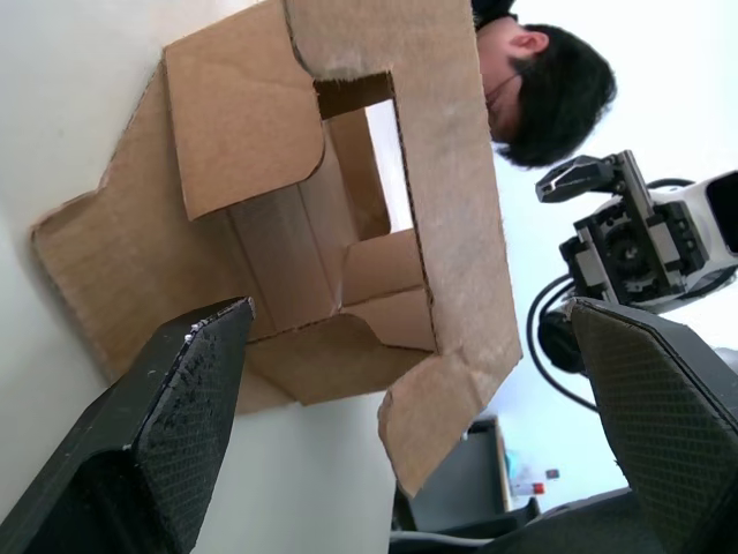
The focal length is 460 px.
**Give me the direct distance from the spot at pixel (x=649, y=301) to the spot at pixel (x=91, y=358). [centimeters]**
Just about 25.8cm.

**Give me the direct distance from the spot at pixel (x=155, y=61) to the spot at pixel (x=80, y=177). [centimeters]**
Just about 4.7cm.

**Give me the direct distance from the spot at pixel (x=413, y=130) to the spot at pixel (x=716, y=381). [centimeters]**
Just about 6.3cm.

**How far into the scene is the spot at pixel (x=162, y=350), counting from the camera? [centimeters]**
It's roughly 6.7cm from the lens.

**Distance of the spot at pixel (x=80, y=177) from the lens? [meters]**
0.091m.

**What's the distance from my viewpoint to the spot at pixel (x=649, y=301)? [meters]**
The depth is 0.243m.

